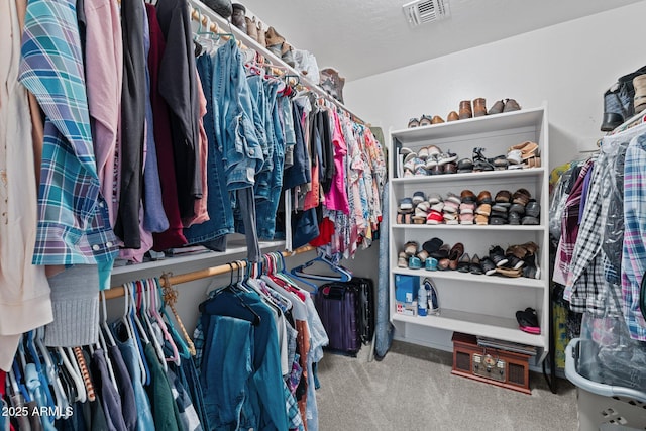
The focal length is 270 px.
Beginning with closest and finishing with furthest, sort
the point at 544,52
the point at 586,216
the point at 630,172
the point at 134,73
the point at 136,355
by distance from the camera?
1. the point at 134,73
2. the point at 136,355
3. the point at 630,172
4. the point at 586,216
5. the point at 544,52

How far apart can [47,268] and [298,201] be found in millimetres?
908

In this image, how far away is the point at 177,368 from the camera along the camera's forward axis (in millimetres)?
948

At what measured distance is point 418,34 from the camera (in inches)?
83.2

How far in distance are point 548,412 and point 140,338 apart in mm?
2232

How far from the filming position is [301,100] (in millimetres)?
1339

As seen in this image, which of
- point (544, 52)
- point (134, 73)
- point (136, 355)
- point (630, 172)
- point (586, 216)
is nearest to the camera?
point (134, 73)

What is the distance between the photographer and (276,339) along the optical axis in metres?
1.05

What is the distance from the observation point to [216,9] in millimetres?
1181

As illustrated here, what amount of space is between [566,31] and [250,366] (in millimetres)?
2979

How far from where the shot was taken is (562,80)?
2.02 meters

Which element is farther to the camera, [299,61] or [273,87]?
[299,61]

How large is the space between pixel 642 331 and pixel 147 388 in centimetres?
162

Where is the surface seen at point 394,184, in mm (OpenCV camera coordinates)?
(599, -263, 2303)

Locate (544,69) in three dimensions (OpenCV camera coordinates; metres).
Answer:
(1.69, -1.11, 2.08)

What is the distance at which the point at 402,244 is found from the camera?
2.49m

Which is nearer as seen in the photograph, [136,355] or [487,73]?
[136,355]

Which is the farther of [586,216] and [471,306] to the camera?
[471,306]

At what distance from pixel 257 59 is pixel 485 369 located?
8.15ft

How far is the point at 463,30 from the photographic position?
2080 mm

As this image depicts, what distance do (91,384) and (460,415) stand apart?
186 centimetres

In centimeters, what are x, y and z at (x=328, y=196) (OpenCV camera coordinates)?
(3, -10, 150)

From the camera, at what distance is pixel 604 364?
1104 millimetres
